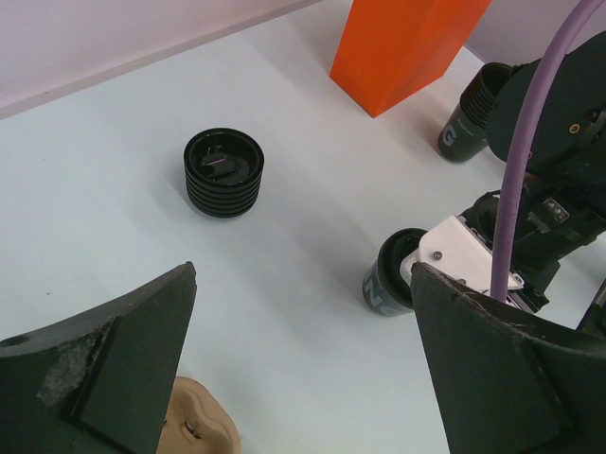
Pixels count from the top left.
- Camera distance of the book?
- No book in this image
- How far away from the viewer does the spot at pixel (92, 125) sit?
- 490mm
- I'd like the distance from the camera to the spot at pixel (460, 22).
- 547mm
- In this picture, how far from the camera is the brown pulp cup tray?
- 333mm
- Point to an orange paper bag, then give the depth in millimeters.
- (402, 47), 501mm
